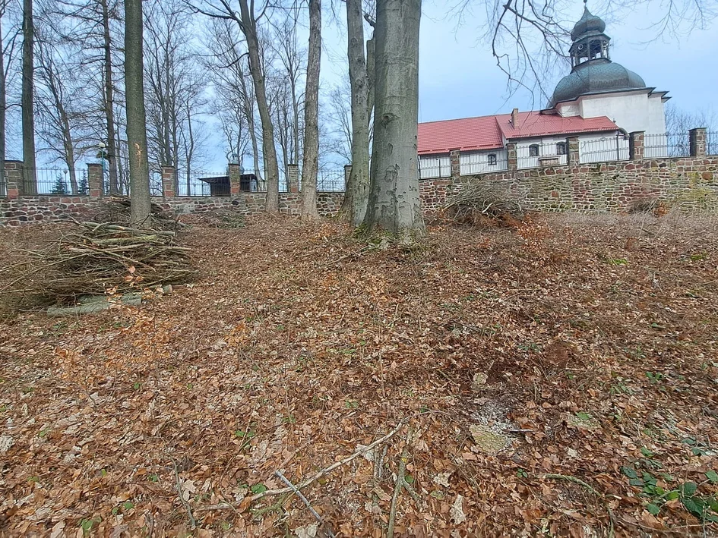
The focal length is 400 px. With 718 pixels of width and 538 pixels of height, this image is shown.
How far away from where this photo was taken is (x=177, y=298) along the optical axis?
5.47 meters

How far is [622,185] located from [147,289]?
571 inches

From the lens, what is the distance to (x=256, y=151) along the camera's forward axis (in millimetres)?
28331

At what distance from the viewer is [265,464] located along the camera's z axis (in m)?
2.50

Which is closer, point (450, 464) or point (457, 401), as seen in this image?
point (450, 464)

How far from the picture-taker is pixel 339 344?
381 cm

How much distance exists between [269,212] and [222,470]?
12417 mm

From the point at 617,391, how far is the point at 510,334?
0.98 m

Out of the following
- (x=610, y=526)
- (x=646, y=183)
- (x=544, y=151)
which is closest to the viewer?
(x=610, y=526)

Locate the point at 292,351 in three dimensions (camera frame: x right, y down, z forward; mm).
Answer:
(-603, 772, 3773)

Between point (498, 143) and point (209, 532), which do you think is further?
point (498, 143)

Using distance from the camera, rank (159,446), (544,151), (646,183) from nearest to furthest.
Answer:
(159,446) → (646,183) → (544,151)

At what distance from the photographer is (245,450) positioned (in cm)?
264

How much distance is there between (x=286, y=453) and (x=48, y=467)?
150 centimetres

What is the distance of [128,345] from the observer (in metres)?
4.29

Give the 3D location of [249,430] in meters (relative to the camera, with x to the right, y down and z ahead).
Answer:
(-0.74, 1.11, 2.81)

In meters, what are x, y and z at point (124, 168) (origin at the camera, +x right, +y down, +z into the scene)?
(-9.54, -4.11, 17.06)

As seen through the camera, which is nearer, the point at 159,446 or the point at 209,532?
the point at 209,532

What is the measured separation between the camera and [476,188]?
951 centimetres

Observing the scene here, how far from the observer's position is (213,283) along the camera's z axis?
6.06 meters

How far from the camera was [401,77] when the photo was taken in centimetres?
565

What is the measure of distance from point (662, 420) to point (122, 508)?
3.36m

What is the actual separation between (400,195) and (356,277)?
4.66 feet
